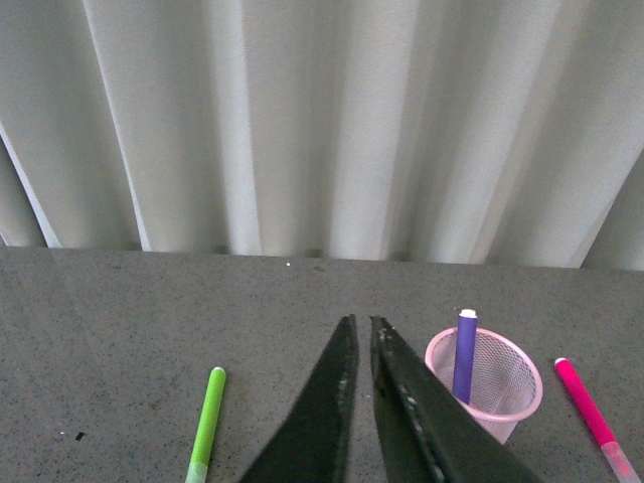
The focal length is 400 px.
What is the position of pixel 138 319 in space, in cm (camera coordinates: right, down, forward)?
(-21.7, 8.5, 47.2)

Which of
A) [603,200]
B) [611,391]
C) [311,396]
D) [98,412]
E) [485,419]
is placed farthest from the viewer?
[603,200]

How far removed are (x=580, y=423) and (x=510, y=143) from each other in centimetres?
31.1

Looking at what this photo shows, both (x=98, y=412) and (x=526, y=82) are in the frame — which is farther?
(x=526, y=82)

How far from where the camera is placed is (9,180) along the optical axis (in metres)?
0.530

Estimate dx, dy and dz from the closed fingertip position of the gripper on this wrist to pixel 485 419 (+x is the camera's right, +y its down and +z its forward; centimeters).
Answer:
(10.6, 10.0, 17.9)

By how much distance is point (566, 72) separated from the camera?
47.6cm

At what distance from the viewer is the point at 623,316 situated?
527 millimetres

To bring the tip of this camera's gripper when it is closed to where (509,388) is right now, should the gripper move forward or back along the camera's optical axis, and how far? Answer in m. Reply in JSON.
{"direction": "forward", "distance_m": 0.241}

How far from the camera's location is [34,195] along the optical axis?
20.35 inches

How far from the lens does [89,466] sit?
32.7 cm

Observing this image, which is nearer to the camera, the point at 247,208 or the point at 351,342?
the point at 351,342

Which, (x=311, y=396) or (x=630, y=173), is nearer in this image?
(x=311, y=396)

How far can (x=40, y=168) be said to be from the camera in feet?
1.654

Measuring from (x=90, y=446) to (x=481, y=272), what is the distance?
1.705 feet

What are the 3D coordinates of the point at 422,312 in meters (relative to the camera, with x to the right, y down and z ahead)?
(0.127, 0.083, 0.511)

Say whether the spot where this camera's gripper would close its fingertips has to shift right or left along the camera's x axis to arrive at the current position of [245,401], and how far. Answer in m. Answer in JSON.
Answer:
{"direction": "left", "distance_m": 0.083}

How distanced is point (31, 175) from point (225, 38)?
305 mm

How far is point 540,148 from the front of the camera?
0.540m

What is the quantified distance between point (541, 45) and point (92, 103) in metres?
0.524

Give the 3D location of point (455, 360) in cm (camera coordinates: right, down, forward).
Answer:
(11.3, 9.6, 34.1)

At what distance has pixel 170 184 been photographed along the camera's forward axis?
53.6 cm

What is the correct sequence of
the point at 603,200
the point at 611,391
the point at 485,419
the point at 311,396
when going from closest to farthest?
1. the point at 311,396
2. the point at 485,419
3. the point at 611,391
4. the point at 603,200

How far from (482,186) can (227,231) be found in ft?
1.176

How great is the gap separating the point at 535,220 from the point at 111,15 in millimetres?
598

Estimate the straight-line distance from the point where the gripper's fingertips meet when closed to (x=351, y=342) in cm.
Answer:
1.5

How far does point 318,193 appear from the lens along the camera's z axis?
563 mm
